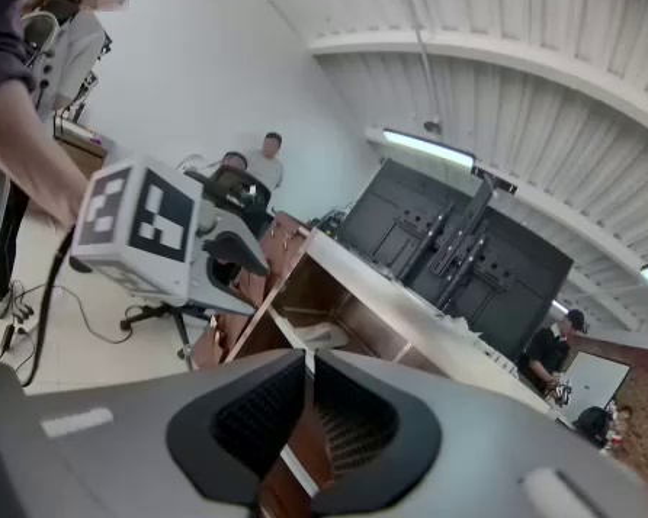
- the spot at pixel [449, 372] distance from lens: 0.39 m.
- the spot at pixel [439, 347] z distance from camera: 0.41 m.
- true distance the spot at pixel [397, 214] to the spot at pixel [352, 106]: 2.52 m.
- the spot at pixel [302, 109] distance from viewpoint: 2.31 m.
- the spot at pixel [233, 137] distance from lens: 1.99 m.
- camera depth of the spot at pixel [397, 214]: 1.14 m.
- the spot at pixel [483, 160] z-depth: 2.23 m.
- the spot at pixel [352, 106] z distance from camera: 2.74 m.
